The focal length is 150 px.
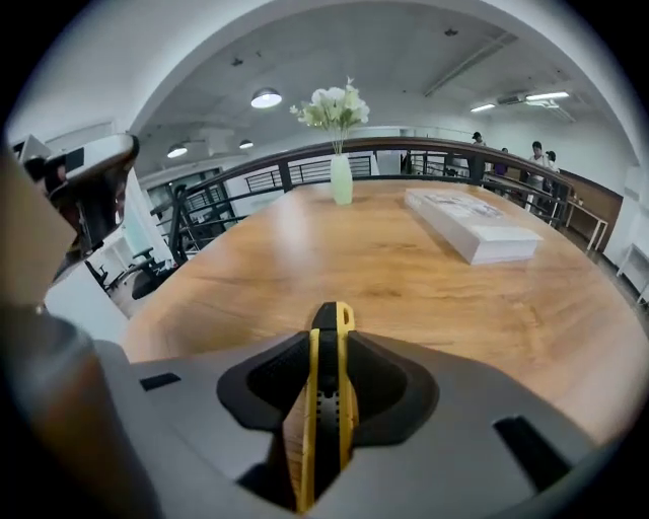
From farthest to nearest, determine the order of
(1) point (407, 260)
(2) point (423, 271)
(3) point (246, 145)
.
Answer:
(3) point (246, 145) > (1) point (407, 260) > (2) point (423, 271)

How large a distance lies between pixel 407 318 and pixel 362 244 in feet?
0.466

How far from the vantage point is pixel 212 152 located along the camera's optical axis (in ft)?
11.799

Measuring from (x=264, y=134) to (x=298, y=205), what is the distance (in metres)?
7.331

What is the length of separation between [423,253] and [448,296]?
8.2 centimetres

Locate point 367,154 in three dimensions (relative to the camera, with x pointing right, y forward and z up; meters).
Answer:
(1.922, 6.200, 4.831)

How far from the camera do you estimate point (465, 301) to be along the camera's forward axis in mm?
126

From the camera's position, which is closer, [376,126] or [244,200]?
[376,126]

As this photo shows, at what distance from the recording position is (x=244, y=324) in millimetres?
148

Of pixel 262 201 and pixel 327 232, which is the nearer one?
pixel 327 232

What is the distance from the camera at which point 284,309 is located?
15.9cm

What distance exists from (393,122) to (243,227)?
759.0cm

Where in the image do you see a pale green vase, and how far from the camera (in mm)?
(343, 180), 366 mm

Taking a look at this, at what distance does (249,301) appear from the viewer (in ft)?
0.577

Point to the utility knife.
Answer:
(325, 401)

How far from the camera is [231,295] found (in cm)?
18.9

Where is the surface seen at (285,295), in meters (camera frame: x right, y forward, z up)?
(-0.049, 0.177, -0.044)

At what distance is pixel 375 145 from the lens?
787 mm

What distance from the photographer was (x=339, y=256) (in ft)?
0.742
